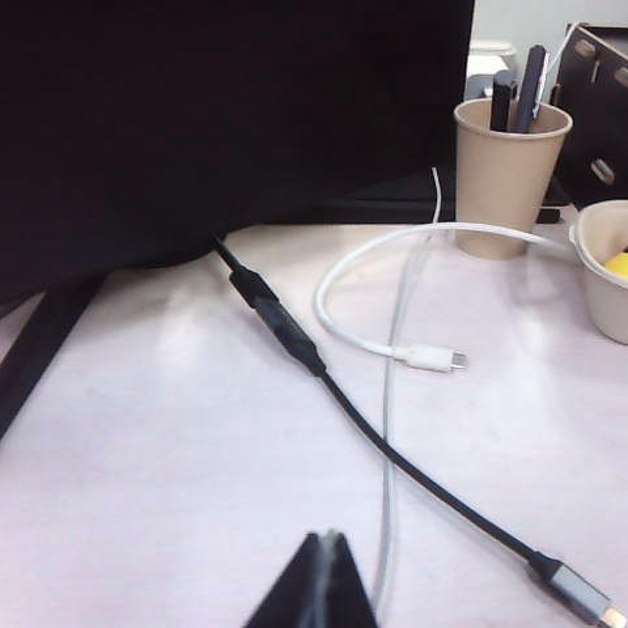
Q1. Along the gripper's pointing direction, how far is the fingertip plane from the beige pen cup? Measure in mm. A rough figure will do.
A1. Approx. 302 mm

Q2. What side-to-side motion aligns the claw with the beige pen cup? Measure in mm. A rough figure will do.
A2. Right: 79 mm

